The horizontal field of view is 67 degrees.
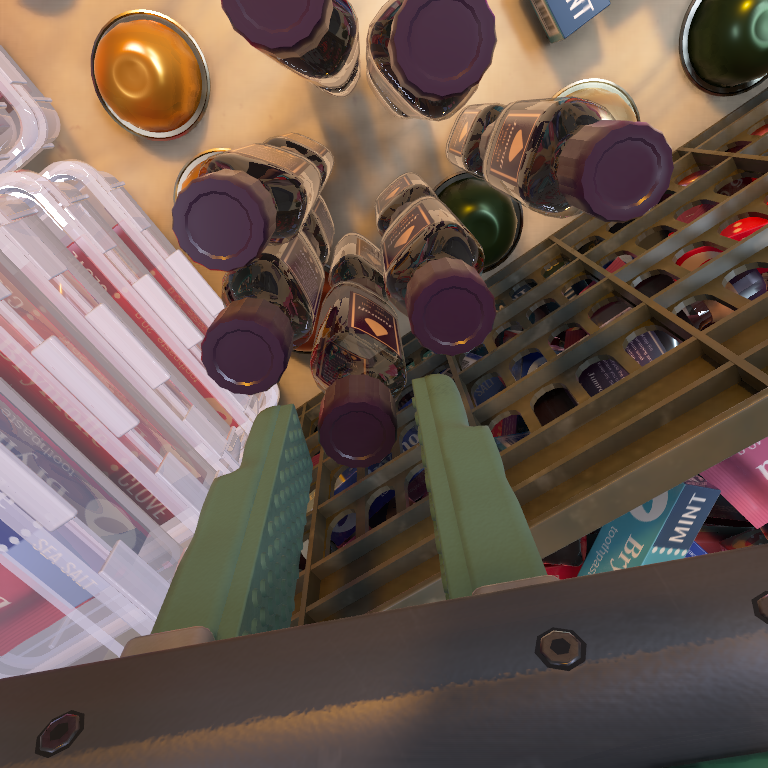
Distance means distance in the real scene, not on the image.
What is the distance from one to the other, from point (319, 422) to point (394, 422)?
1.9 centimetres

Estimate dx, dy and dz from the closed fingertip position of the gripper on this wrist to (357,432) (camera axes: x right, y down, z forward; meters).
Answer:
(-0.001, 0.002, -0.007)

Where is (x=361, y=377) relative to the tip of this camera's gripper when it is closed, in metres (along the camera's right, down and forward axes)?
(0.000, -0.012, 0.001)

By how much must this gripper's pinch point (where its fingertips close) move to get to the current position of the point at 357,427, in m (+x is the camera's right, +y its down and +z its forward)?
(-0.001, 0.000, -0.008)

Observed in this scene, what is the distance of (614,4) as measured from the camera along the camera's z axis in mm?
280

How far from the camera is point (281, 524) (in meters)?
0.113

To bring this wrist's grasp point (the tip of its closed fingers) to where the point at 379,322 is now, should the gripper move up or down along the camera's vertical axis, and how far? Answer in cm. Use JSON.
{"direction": "up", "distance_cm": 3.1}

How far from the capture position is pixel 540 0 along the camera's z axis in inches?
10.42

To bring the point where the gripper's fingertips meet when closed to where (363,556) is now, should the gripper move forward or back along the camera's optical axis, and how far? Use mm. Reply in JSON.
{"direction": "forward", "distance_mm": 58}

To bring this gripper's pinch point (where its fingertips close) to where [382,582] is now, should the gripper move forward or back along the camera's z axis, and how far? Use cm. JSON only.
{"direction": "forward", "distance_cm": 3.8}

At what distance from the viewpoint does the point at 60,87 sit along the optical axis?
287 millimetres

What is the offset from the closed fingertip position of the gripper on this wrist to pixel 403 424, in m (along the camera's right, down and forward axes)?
(0.015, 0.009, 0.119)

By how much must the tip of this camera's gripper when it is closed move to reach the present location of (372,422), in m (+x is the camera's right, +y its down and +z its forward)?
(0.003, -0.001, -0.008)

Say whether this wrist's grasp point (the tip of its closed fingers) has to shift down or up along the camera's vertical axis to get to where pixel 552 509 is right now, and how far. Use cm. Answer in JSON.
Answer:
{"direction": "down", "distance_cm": 2.4}

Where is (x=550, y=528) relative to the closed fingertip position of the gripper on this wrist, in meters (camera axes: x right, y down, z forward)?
(0.052, 0.029, 0.007)

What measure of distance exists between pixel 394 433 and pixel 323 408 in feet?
0.062

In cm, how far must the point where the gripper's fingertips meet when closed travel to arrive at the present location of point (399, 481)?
8.8

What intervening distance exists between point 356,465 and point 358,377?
2.3cm

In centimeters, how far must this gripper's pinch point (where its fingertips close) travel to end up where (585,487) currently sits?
6.9

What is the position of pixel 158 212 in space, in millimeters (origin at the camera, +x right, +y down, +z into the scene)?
(-121, -92, 313)
